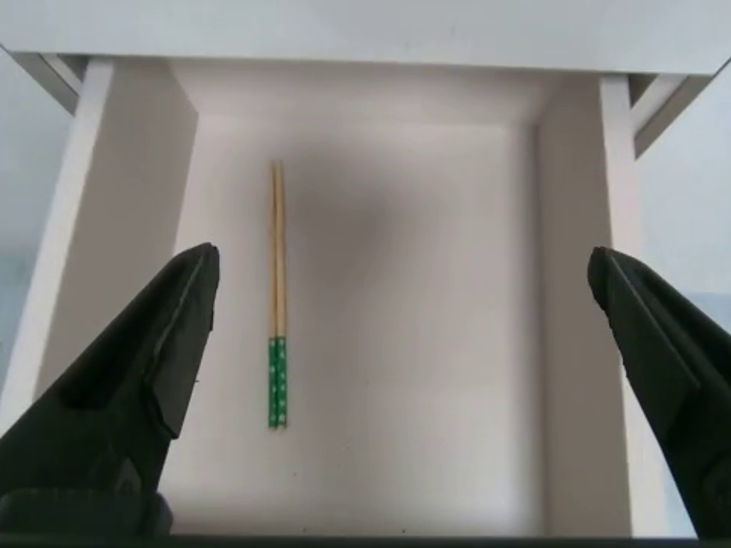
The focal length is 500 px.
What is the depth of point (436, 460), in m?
0.374
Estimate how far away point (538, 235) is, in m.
0.391
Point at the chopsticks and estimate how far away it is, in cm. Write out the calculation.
Location: (276, 297)
Endpoints: (277, 162), (277, 428)
Size in the image = 428 - 162 = 266 px
Real size ≈ 21.9 cm
Depth = focal length · real size / size in the image = 500 · 21.9 / 266 = 41.2 cm
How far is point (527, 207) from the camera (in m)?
0.398
